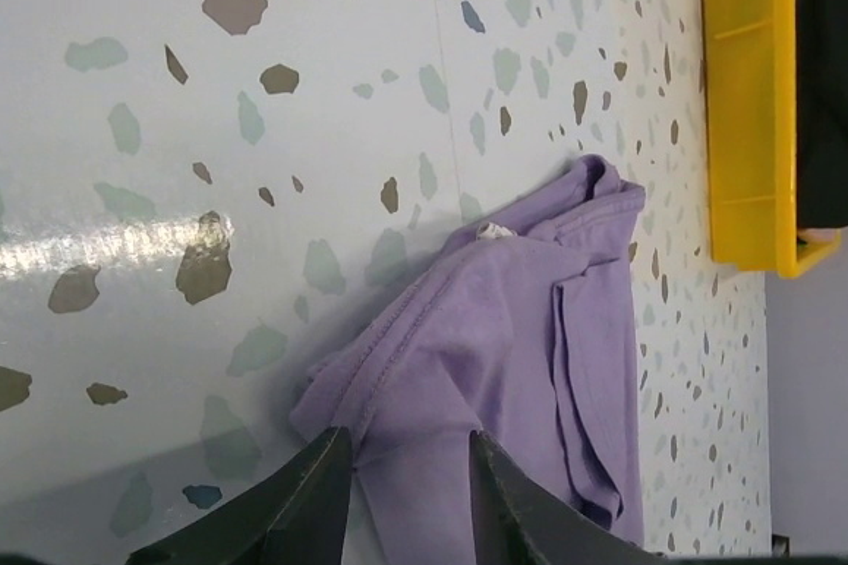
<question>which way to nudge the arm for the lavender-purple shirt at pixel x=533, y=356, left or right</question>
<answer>My answer: right.</answer>
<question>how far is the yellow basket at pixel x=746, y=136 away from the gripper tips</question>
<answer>approx 414 millimeters</answer>
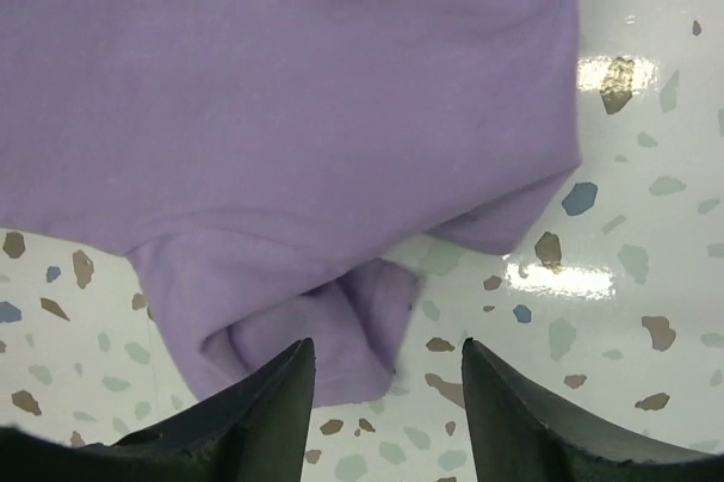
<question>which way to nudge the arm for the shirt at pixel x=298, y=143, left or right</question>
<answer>My answer: left.</answer>
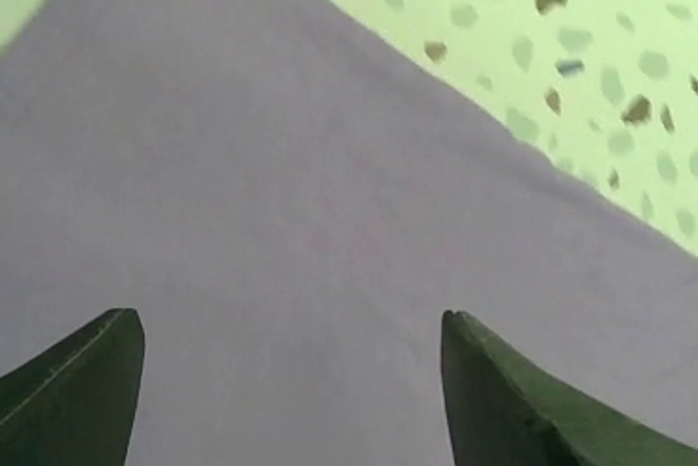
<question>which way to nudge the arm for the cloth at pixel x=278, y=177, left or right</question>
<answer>My answer: left.</answer>
